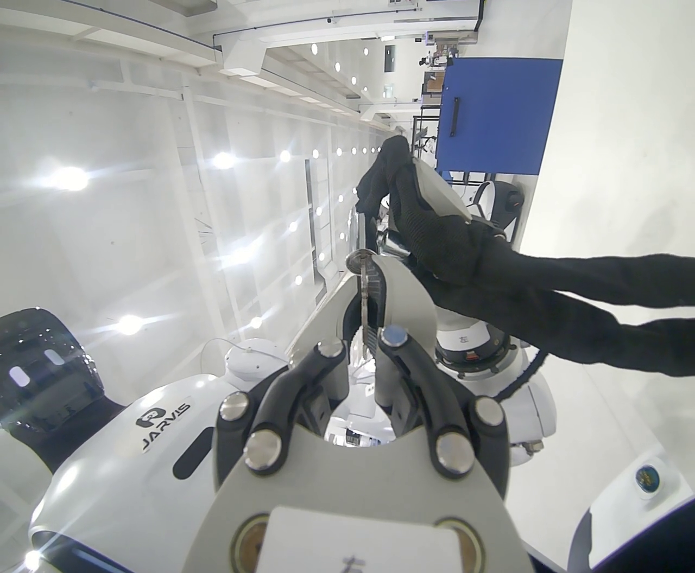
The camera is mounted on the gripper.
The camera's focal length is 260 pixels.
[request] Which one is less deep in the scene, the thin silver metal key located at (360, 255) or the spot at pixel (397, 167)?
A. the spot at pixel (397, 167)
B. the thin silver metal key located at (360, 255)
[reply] B. the thin silver metal key located at (360, 255)
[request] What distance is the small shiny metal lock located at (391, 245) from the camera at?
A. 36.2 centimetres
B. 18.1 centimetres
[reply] B. 18.1 centimetres
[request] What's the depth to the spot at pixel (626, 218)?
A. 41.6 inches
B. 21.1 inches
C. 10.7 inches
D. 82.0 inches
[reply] C. 10.7 inches
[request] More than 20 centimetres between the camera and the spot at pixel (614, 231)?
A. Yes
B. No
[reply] A. Yes
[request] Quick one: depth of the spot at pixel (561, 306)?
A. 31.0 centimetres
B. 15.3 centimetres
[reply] B. 15.3 centimetres
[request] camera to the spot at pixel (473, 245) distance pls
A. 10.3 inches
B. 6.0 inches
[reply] B. 6.0 inches
